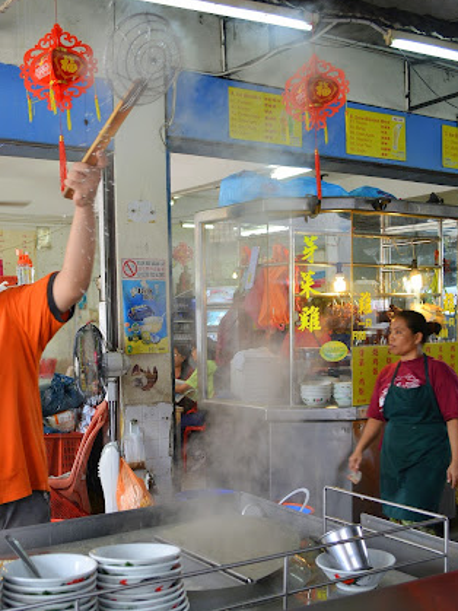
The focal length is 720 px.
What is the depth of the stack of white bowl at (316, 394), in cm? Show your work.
Endpoints: (299, 392), (332, 392)
Physical size ≈ 23.0 cm
Size in the image = 332 - 299 = 33 px
Distance = focal length * physical size / size in the image = 720 * 23.0 / 33 = 501.8 cm
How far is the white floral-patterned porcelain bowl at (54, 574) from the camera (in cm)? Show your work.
Endpoints: (2, 578), (96, 568)
Physical size ≈ 17.7 cm
Size in the image = sqrt((96 - 2)^2 + (578 - 568)^2) = 95 px
Distance = focal length * physical size / size in the image = 720 * 17.7 / 95 = 134.1 cm
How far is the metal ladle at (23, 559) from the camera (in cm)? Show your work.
Endpoints: (7, 535), (39, 578)
Physical size ≈ 10.1 cm
Size in the image = sqrt((39 - 7)^2 + (578 - 535)^2) = 54 px
Distance = focal length * physical size / size in the image = 720 * 10.1 / 54 = 134.7 cm
